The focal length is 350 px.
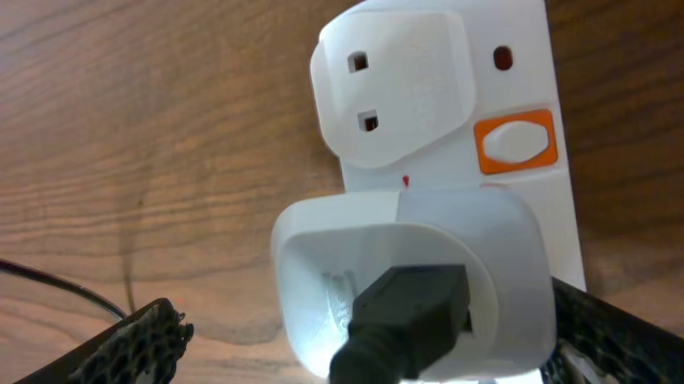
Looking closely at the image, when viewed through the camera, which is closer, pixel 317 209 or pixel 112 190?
pixel 317 209

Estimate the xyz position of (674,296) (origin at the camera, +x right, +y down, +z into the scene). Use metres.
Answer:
(0.102, 0.032, 0.104)

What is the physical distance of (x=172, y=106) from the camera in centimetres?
17.0

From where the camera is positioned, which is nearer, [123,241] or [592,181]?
[592,181]

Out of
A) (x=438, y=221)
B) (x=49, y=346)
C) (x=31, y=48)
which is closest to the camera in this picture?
(x=438, y=221)

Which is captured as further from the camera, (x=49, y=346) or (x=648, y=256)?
(x=49, y=346)

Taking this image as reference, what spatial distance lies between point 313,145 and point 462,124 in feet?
0.22

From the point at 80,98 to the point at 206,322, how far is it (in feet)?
0.48

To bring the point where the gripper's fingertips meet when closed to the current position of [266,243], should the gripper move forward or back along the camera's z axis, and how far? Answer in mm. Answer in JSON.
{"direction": "forward", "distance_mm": 64}

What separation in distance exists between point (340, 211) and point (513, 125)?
5.4cm

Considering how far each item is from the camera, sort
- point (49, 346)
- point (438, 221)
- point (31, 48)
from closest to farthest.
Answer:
1. point (438, 221)
2. point (31, 48)
3. point (49, 346)

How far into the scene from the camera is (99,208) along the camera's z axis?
201mm

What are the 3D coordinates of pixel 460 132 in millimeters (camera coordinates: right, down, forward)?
(34, -16, 97)

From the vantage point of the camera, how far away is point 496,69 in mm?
93

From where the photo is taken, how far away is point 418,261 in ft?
0.24

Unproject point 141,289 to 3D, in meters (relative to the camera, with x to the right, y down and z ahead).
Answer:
(-0.112, 0.057, 0.196)

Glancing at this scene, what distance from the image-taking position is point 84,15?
186 millimetres

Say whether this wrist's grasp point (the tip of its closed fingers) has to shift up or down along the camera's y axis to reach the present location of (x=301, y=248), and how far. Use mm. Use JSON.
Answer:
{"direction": "up", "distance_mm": 21}

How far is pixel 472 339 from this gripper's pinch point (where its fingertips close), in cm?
3.7

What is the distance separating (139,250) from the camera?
19.2 cm

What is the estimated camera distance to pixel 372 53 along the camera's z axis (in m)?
0.10

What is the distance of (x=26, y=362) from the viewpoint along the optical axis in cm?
25.4

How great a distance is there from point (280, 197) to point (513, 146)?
9.5 cm

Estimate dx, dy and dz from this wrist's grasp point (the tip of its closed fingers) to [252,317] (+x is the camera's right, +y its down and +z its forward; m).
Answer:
(-0.041, 0.026, 0.072)

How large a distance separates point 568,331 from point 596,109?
0.07 meters

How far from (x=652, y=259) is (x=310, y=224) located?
106mm

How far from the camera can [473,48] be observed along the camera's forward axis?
9.3 centimetres
